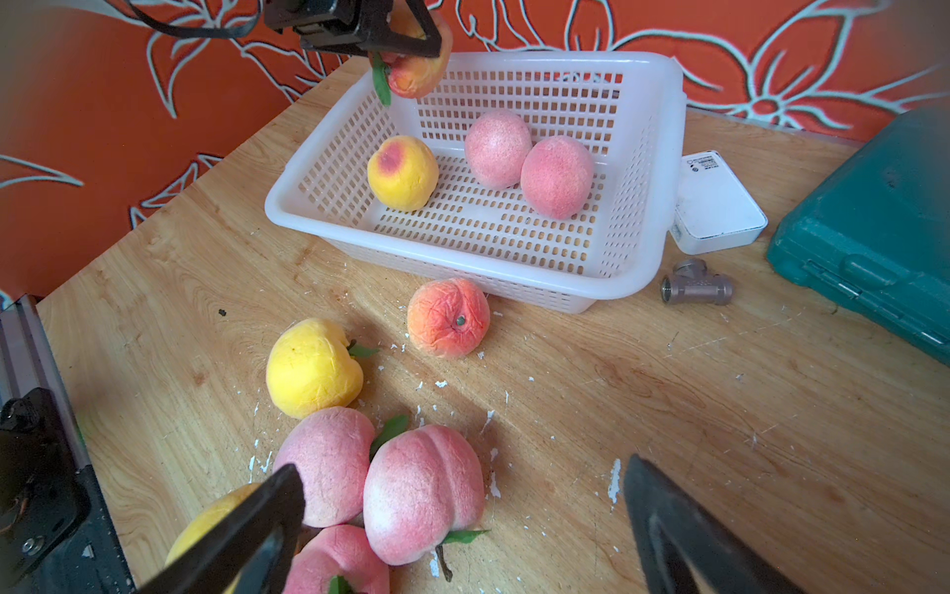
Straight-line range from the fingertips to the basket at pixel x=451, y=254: 0.17m.
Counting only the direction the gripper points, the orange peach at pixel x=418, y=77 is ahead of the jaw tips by 0.28m.
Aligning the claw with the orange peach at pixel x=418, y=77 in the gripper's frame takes 0.04m left and 0.11m up.
